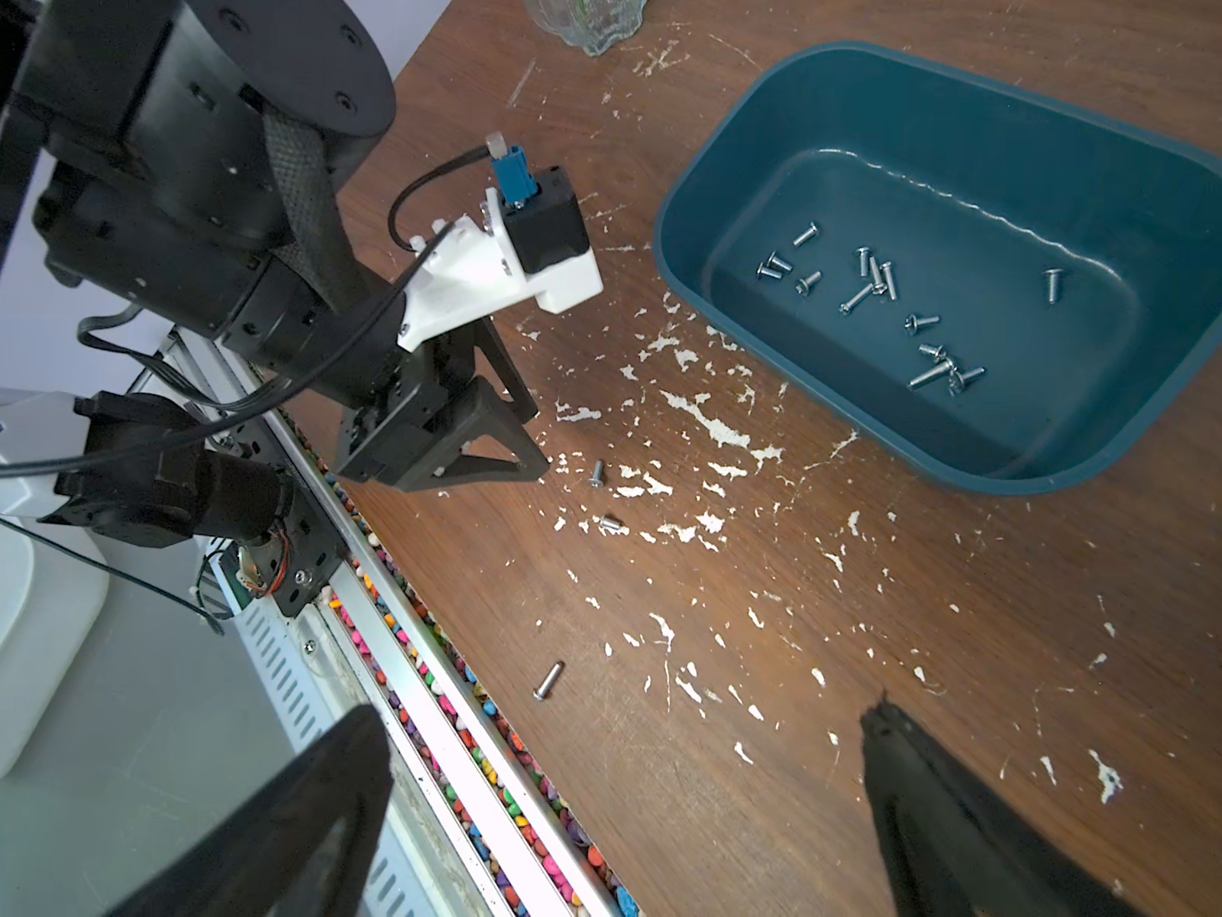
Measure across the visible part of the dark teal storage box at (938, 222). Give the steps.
True size ≈ 24.5 cm
Endpoints: (749, 90), (1178, 391)
Apparent size = √((1178 - 749)² + (391 - 90)²) = 524 px
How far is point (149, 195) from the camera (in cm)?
14.6
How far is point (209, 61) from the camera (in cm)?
12.4
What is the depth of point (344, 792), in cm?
8.5
